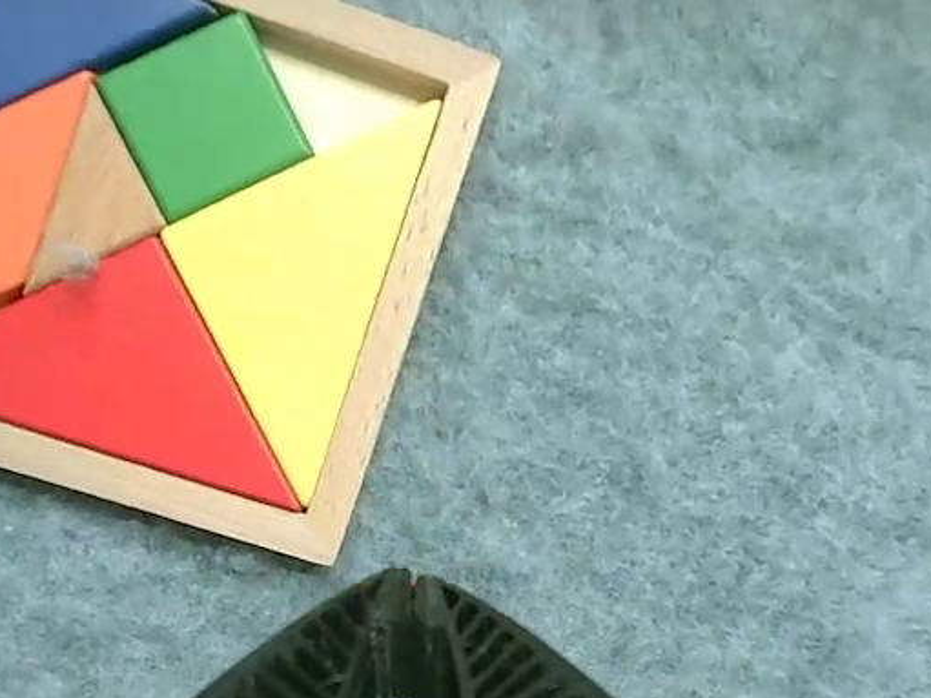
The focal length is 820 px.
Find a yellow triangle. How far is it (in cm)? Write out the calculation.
Pixel: (283, 263)
Edge pixels: (162, 233), (373, 303)
Apparent size = √((373 − 162)² + (303 − 233)²) = 222 px
Physical size ≈ 4.8 cm
Distance = focal length × physical size ÷ apparent size = 820 × 4.8 ÷ 222 = 17.7 cm
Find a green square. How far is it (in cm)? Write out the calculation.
Pixel: (201, 110)
Edge pixels: (169, 44), (239, 188)
Apparent size = √((239 − 169)² + (188 − 44)²) = 160 px
Physical size ≈ 3.4 cm
Distance = focal length × physical size ÷ apparent size = 820 × 3.4 ÷ 160 = 17.4 cm
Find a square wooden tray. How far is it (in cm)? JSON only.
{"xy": [350, 37], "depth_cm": 18.3}
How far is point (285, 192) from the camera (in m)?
0.182
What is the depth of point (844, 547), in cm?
20.2
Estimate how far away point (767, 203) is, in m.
0.199
